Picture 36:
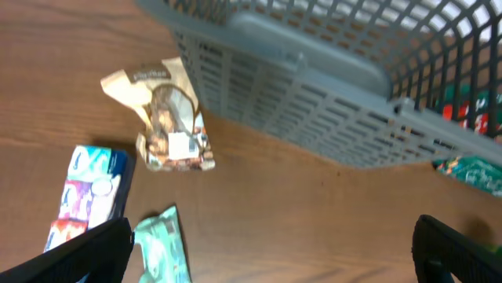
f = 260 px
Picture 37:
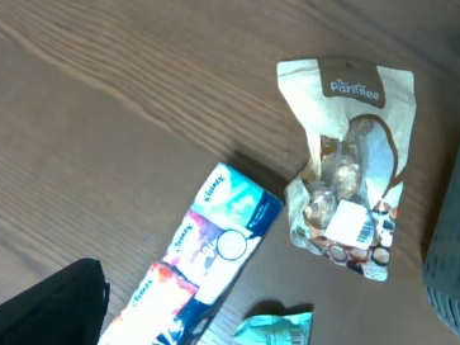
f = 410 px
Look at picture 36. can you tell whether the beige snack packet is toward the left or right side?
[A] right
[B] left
B
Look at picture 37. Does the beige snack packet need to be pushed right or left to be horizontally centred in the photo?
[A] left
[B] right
A
